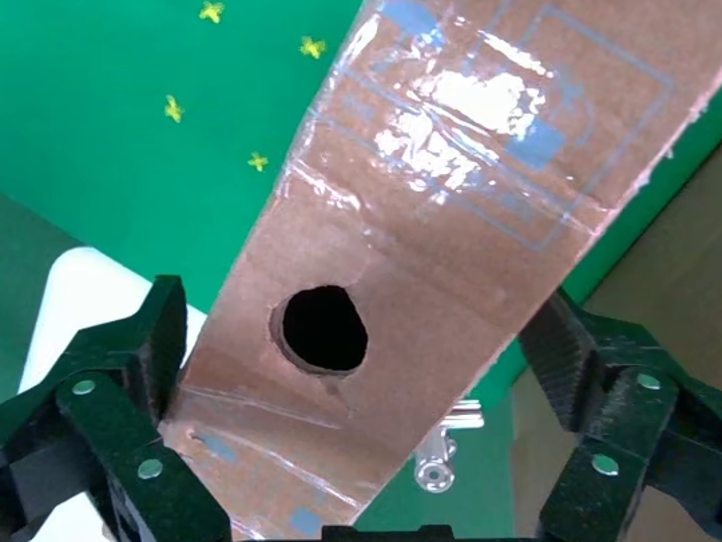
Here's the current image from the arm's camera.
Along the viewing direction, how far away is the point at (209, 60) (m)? 0.33
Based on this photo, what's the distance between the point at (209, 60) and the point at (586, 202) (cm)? 28
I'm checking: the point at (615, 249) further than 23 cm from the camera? Yes
